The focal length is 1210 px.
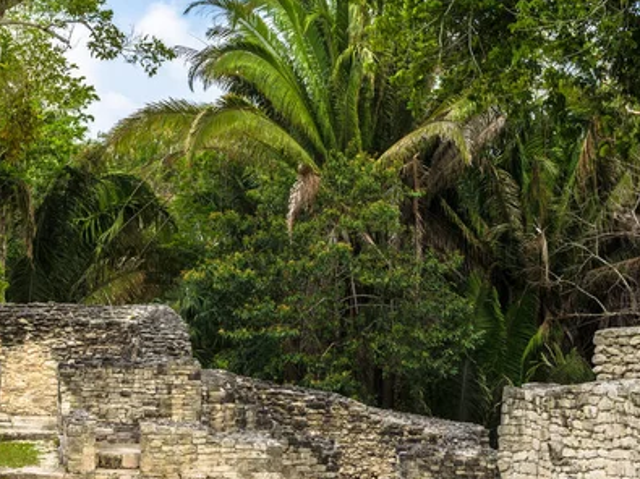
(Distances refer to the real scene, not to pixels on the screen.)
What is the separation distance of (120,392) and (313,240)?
707cm

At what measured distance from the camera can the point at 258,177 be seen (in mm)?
27765

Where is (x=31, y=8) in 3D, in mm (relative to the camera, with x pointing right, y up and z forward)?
(-4371, 3502, 18163)

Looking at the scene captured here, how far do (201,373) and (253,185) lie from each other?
9526 mm

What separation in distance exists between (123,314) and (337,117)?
7651 mm

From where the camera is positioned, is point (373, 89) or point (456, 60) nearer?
point (456, 60)

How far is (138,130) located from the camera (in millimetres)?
27614

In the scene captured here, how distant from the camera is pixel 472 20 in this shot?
54.1 feet

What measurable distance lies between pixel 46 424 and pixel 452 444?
22.7ft

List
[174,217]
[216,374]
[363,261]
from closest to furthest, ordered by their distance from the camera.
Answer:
1. [216,374]
2. [363,261]
3. [174,217]

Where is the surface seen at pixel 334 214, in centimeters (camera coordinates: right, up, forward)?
(31, 53, 2568)

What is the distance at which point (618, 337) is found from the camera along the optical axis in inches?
571

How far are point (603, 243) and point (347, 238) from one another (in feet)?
21.9

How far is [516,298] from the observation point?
97.4 ft

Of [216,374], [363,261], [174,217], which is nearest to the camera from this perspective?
[216,374]

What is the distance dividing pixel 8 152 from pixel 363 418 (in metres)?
9.36

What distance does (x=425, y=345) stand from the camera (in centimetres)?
2535

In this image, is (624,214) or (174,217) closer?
(624,214)

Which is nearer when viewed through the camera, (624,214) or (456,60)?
(456,60)

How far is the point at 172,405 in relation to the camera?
19.7m

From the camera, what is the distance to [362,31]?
27.0m

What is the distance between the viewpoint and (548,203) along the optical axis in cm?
2920

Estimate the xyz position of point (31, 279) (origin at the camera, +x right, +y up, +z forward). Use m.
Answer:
(-7.62, -1.05, 31.72)
